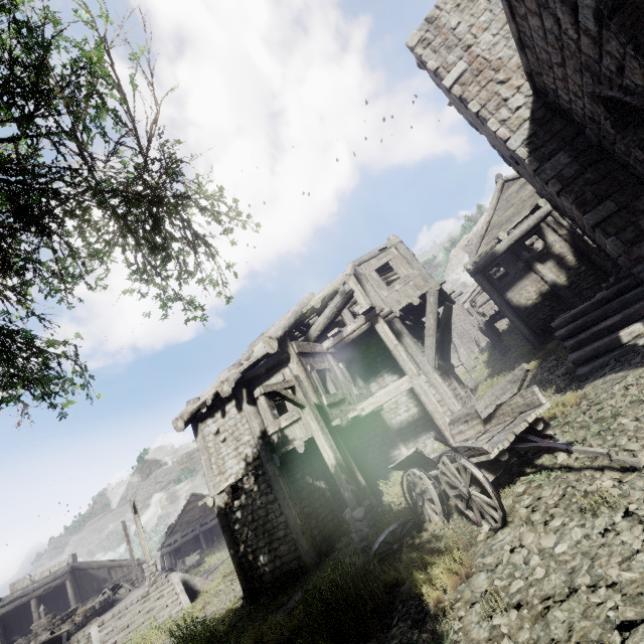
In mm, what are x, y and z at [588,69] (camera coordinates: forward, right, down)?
(5270, 4356, -4125)

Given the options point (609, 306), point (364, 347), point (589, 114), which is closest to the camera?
point (589, 114)

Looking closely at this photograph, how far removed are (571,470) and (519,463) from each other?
137 cm

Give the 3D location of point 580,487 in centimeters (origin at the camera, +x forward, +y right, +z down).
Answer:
(421, 337, 216)

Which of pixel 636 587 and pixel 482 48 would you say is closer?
pixel 636 587

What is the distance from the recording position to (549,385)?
9.58 meters

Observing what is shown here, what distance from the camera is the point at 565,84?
644cm

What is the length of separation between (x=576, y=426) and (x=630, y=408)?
0.92 m

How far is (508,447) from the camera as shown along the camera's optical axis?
5160mm

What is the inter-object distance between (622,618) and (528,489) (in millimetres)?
2797

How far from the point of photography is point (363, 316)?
1195cm

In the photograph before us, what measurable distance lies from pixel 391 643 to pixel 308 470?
294 inches

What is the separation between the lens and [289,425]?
10.2 m

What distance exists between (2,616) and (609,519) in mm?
42580

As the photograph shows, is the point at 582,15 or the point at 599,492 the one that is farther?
the point at 582,15

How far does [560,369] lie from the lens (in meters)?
10.3

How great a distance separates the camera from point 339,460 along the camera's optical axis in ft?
26.5

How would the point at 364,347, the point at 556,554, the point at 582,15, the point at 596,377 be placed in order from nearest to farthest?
the point at 556,554, the point at 582,15, the point at 596,377, the point at 364,347

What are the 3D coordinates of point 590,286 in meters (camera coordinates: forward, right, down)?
(16.75, 13.95, -1.86)

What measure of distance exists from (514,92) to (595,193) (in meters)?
3.54

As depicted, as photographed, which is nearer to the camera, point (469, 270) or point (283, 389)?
point (283, 389)

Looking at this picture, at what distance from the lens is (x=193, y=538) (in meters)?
37.5

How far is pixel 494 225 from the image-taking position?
19.4m
